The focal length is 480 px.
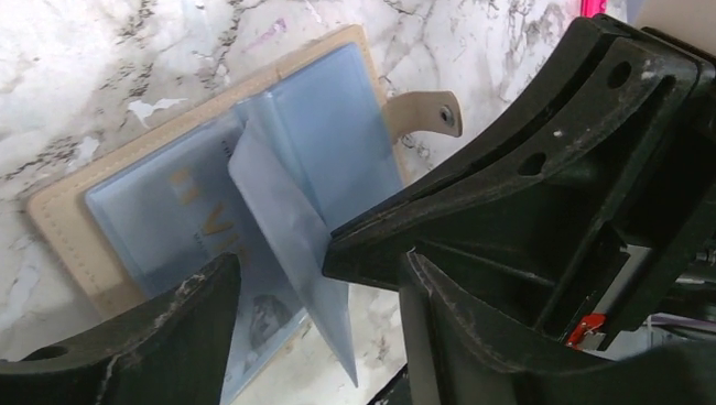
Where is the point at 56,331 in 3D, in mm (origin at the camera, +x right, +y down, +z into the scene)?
(-90, 39, 138)

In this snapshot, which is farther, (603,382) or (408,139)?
(408,139)

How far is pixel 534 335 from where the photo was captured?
0.280ft

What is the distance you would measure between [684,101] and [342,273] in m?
0.116

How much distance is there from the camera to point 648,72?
0.402 feet

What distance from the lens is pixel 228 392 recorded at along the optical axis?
181 mm

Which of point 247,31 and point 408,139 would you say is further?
point 408,139

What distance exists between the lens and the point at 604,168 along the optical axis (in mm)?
142

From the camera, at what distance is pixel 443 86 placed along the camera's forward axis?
288mm

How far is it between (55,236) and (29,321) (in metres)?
0.025

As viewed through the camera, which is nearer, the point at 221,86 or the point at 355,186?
the point at 221,86

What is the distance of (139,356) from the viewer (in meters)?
0.071

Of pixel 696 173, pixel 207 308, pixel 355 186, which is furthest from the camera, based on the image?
pixel 355 186

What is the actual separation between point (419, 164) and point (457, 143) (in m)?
0.045

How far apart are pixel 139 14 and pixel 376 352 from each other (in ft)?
0.637

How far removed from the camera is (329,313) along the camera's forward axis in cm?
17.5

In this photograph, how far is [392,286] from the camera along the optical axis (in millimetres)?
177

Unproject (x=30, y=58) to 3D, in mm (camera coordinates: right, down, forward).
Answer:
(-91, -40, 129)

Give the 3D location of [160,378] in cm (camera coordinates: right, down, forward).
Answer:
(-3.3, 2.9, 7.7)

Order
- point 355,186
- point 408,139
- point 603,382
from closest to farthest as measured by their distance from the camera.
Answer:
1. point 603,382
2. point 355,186
3. point 408,139

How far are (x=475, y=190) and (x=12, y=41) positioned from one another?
0.140m

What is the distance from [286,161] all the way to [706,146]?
5.33 inches

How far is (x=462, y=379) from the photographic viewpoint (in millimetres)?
74
